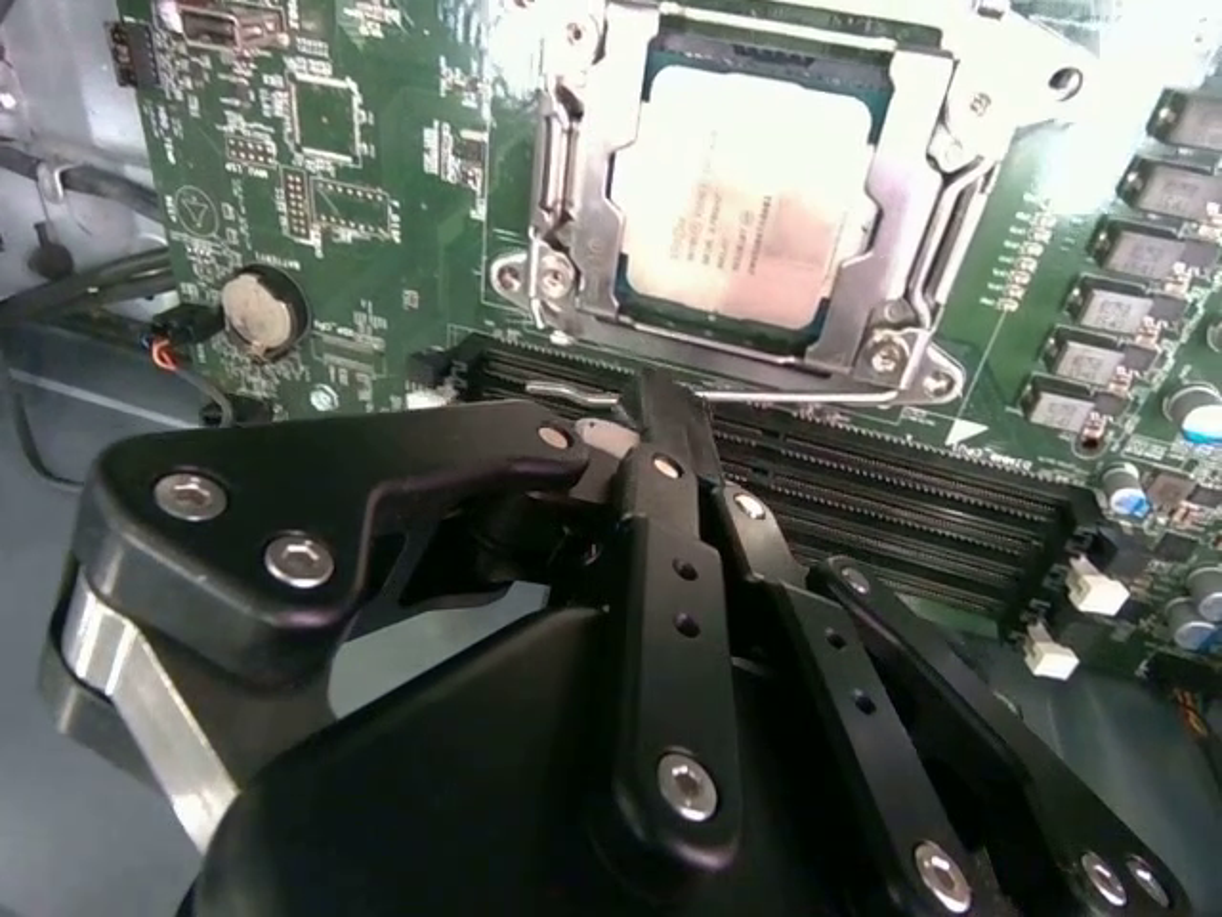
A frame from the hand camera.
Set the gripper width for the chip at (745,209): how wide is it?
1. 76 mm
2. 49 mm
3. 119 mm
2
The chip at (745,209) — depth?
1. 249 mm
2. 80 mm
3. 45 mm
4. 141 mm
4
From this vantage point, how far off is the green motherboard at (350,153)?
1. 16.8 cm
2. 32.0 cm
1
